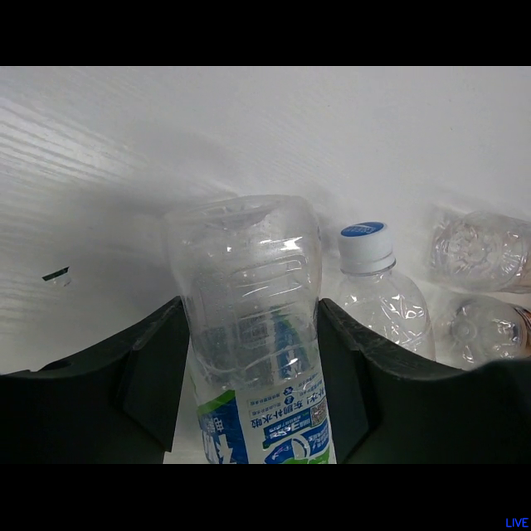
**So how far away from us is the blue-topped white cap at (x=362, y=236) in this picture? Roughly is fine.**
roughly 18 centimetres

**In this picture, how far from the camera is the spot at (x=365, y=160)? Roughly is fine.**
roughly 22 centimetres

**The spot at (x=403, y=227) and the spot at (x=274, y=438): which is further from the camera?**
the spot at (x=403, y=227)

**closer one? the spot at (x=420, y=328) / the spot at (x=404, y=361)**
the spot at (x=404, y=361)

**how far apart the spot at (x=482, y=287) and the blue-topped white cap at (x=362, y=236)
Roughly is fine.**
roughly 15 centimetres

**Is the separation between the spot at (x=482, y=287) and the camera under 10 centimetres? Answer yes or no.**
no

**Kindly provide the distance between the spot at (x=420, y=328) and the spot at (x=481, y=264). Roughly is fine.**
roughly 10 centimetres

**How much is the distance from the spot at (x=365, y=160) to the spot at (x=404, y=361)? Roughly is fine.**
roughly 18 centimetres

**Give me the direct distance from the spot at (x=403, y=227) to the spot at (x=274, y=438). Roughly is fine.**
roughly 18 centimetres

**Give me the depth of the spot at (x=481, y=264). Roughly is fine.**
roughly 24 centimetres

